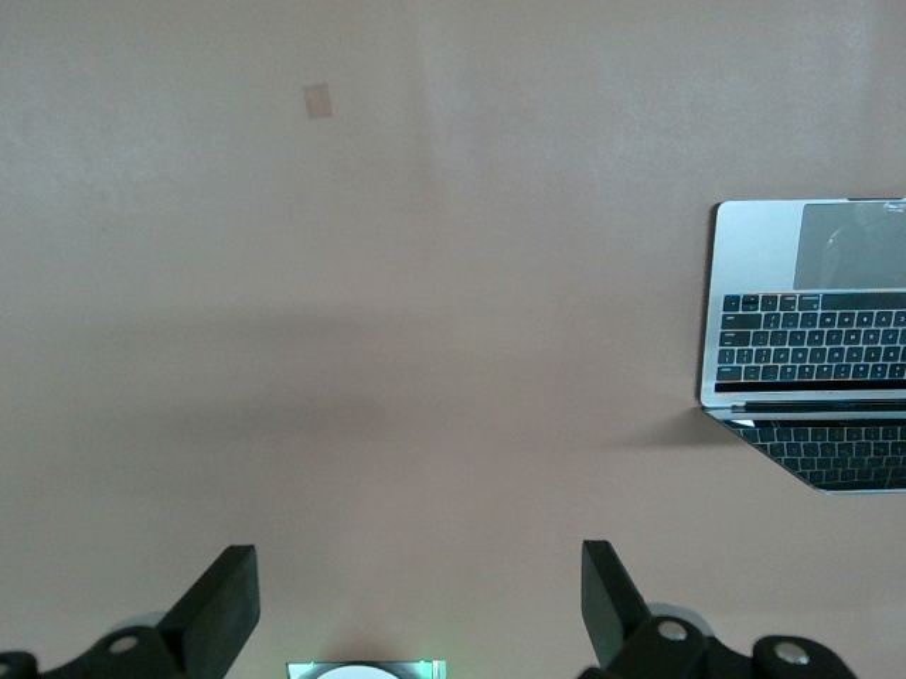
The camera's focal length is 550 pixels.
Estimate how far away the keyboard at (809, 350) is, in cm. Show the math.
Real span ~ 9.9 cm
Endpoints: (809, 294), (810, 387)
Apparent span = sqrt((810 - 809)**2 + (387 - 294)**2) = 93 px
Depth = focal length * real span / apparent span = 550 * 9.9 / 93 = 58.5 cm
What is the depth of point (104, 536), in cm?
62.9
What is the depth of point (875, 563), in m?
0.623
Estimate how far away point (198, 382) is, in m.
0.582
